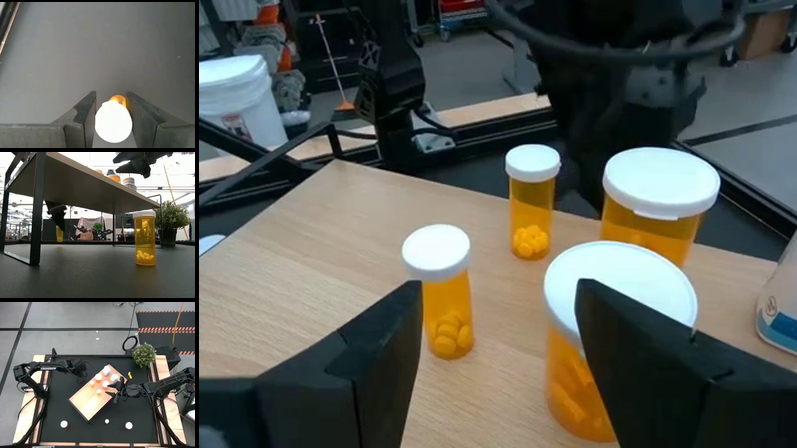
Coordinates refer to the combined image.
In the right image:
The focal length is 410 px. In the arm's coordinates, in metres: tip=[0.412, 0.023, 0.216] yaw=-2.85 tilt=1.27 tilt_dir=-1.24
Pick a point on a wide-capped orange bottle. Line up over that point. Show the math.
Wide-capped orange bottle: at (620, 270)
Where the gripper would land: (510, 431)
Offset right in the picture ≈ 0.040 m
Offset up in the picture ≈ 0.019 m
Picture right, in the arm's axes = (cos(yaw), sin(yaw)) = (cos(-2.85), sin(-2.85)) = (-0.958, -0.287)
Picture up, in the arm's axes = (-sin(yaw), cos(yaw)) = (0.287, -0.958)
Move = offset right × picture right + offset up × picture up = 0.040 × (-0.958, -0.287) + 0.019 × (0.287, -0.958) = (-0.033, -0.030) m
Target = tip + move = (0.412, 0.023) + (-0.033, -0.030) = (0.379, -0.007) m
Length of the move = √((-0.033)² + (-0.030)²) = 0.045 m
Lined up to begin with (within 0.02 m)? 0.045 ≥ 0.02, so no
